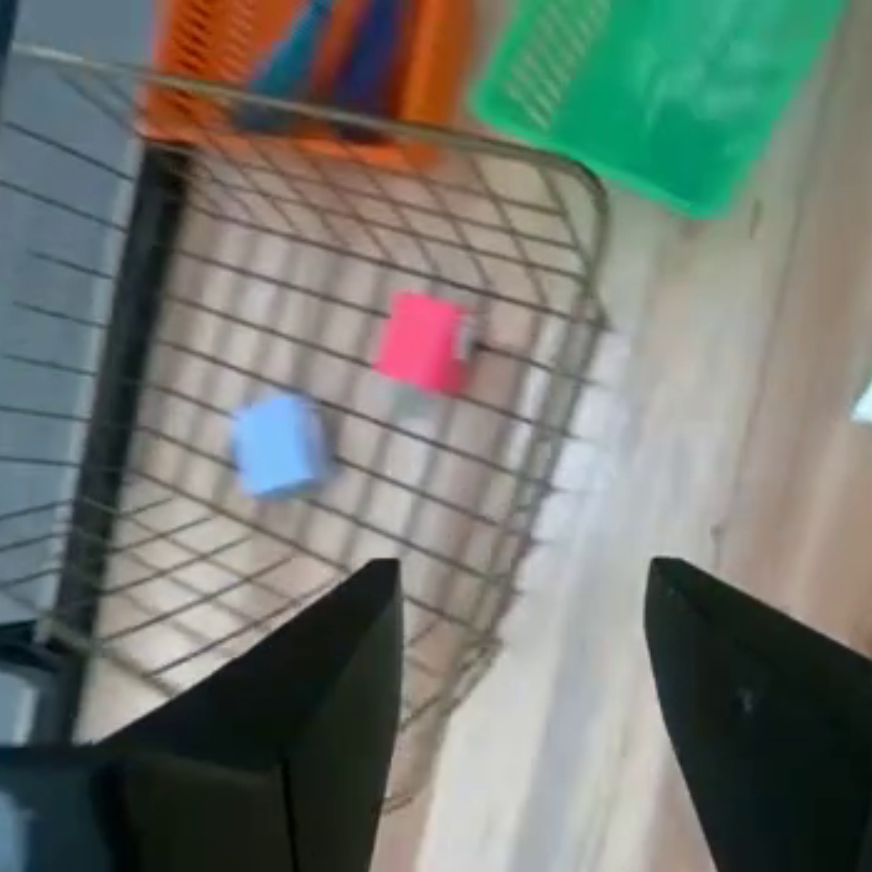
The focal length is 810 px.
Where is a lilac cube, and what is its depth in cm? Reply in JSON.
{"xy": [280, 444], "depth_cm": 39.1}
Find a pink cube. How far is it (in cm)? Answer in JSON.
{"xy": [422, 342], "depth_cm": 35.7}
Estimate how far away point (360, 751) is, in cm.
8.0
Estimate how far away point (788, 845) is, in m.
0.070
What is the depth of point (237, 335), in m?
0.439
